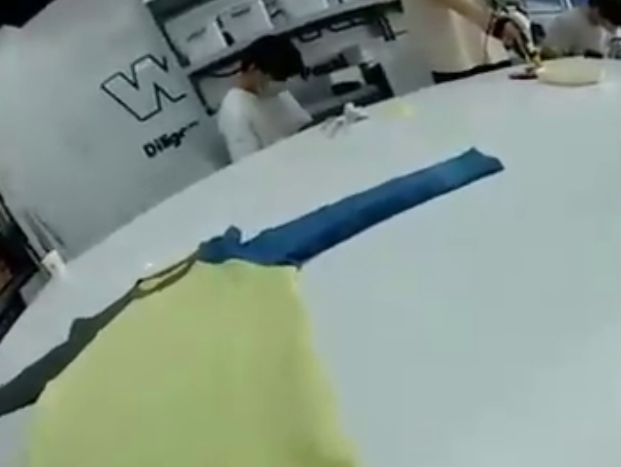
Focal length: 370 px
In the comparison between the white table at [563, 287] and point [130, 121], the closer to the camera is the white table at [563, 287].
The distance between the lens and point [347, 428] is 0.20m.
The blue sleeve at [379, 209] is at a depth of 0.43m.
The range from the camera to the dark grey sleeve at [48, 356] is 0.48m.
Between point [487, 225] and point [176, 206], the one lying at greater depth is point [176, 206].
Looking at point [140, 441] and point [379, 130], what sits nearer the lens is point [140, 441].
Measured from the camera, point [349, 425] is 0.20m away.
